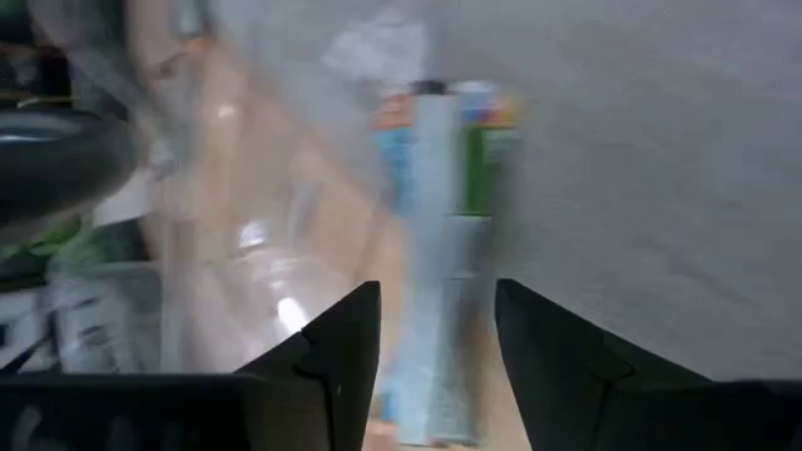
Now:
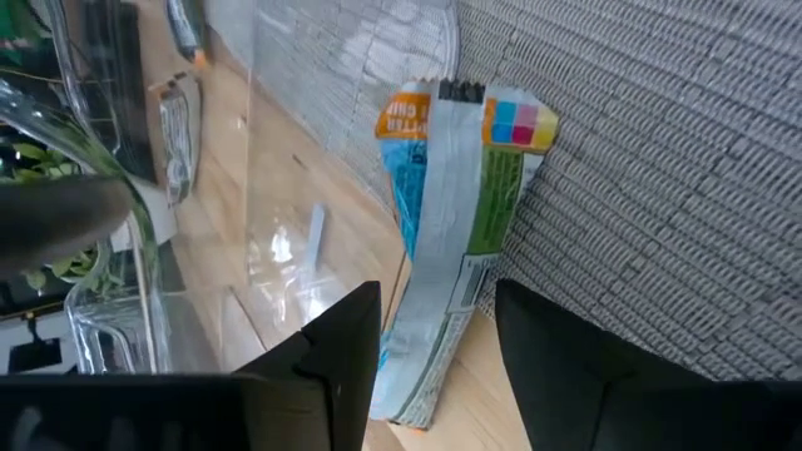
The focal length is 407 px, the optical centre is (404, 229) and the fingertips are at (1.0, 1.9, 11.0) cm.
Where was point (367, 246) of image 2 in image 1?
[352, 222]
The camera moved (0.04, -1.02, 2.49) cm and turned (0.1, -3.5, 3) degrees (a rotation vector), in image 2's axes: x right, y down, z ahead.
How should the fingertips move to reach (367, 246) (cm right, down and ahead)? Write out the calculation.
Match in image 1: (352, 222)
Lens distortion: small
With the camera's turn undone = (352, 222) rotated by (-0.1, 3.5, -3) degrees = (377, 225)
Shift in y = 225 - 246 = -21 px
Pixels from centre = 225 - 229 = -4 px
Depth = (focal length · move down - pixels from centre · move ahead) / shift = (407 · (-1.02) - (-4) · 2.49) / (-21) = (-415.14 - (-9.96)) / (-21) = -405.18 / (-21) = 19.3 cm
Right of the camera = (x - centre x) · depth / focal length = (367 - 404) · 19.3 / 407 = -1.8 cm
Down from the camera = (y - centre y) · depth / focal length = (246 - 229) · 19.3 / 407 = 0.8 cm
From the fingertips = (right, down, depth) - fingertips = (-1.8, 0.8, 19.3) - (1.0, 1.9, 11.0) = (-2.8, -1.1, 8.3) cm
Is that point where the fingertips would close? no
